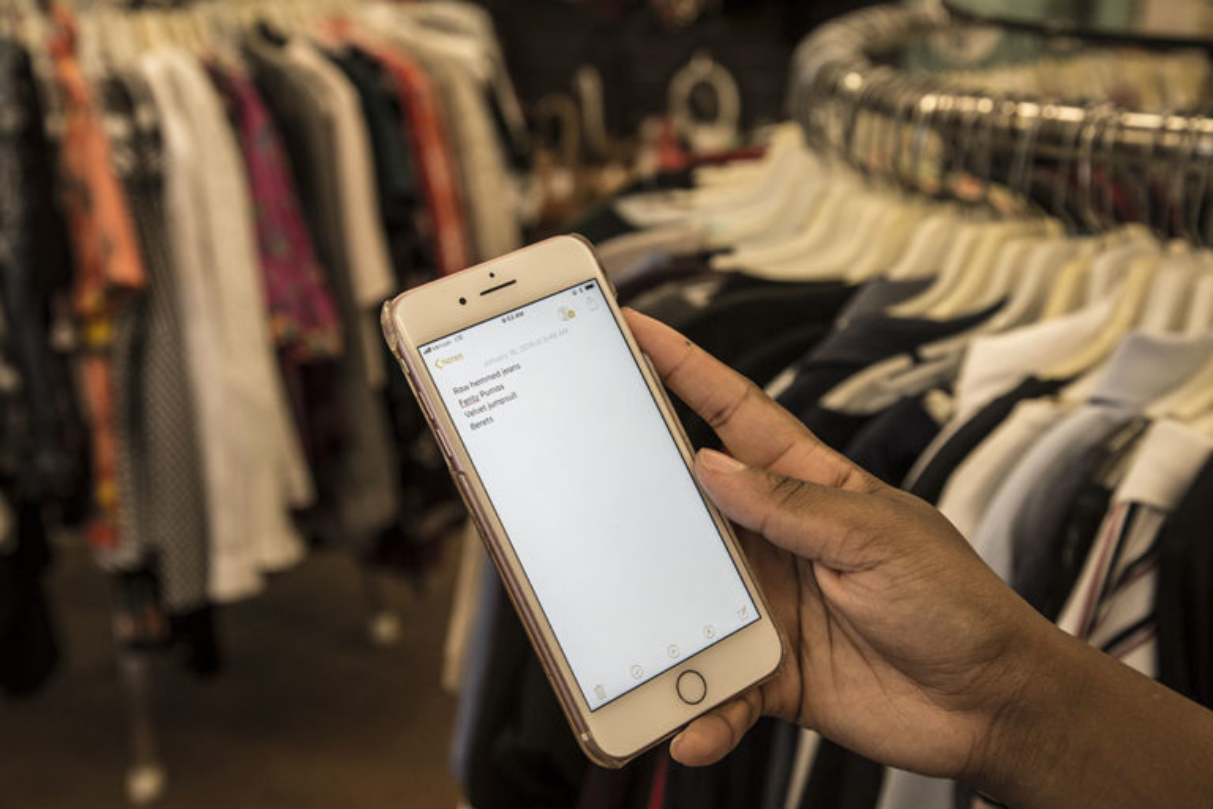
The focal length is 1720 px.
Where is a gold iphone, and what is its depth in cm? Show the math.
Location: (586, 493)
Endpoints: (477, 266), (690, 716)
Apparent span = √((690 − 477)² + (716 − 266)²) = 498 px
Physical span ≈ 13.4 cm
Depth = focal length × physical span / apparent span = 1720 × 13.4 / 498 = 46.3 cm
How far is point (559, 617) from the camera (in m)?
0.455
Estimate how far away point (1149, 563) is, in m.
0.471
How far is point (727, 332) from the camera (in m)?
0.543
